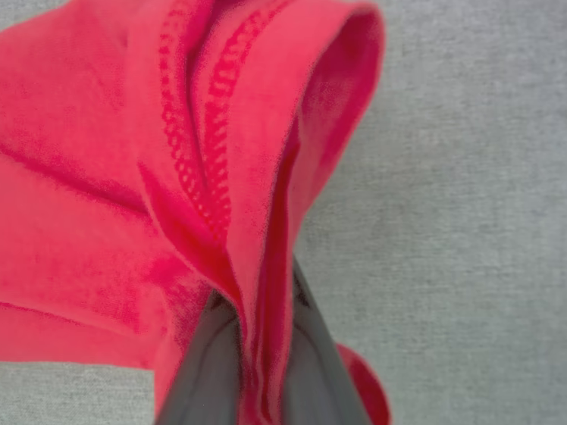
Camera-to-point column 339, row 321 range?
Roughly 147 millimetres.
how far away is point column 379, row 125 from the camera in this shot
Roughly 146 millimetres.
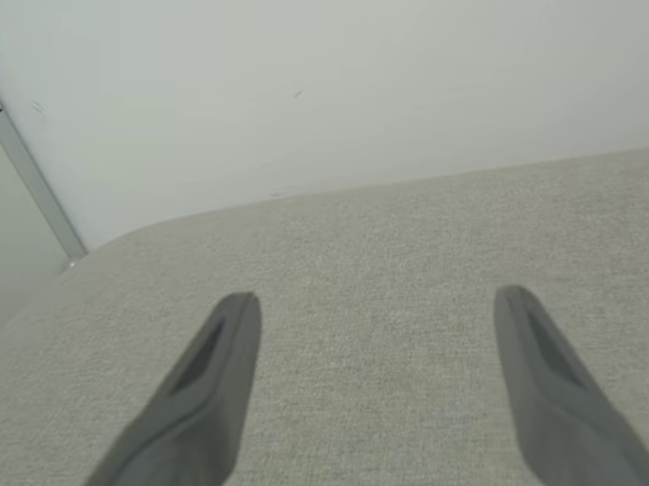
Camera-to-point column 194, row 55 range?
Roughly 650 millimetres.
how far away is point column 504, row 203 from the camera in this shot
Roughly 384 millimetres.
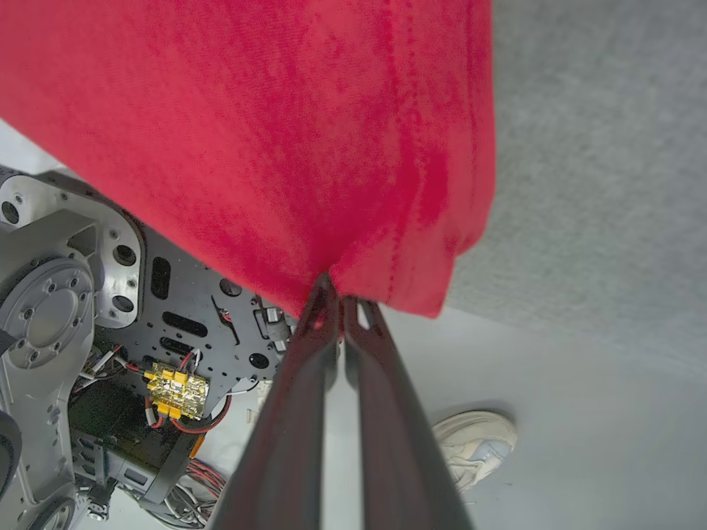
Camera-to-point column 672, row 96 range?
Roughly 97 millimetres.
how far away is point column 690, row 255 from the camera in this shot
Roughly 118 millimetres.
